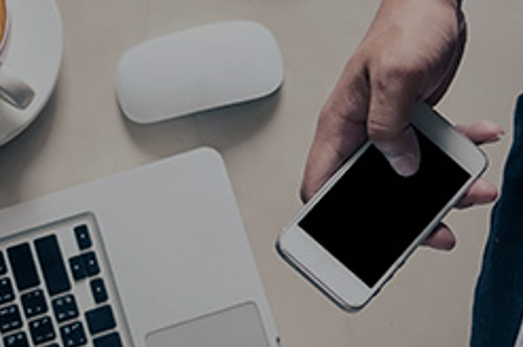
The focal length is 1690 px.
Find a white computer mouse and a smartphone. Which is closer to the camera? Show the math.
White computer mouse: pixel (197, 70), depth: about 107.4 cm
Smartphone: pixel (380, 212), depth: about 97.5 cm
Comparison: 97.5 < 107.4
Closer to the camera: smartphone
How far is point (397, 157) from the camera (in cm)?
96.5
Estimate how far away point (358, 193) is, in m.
0.977
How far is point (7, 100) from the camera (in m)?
1.046
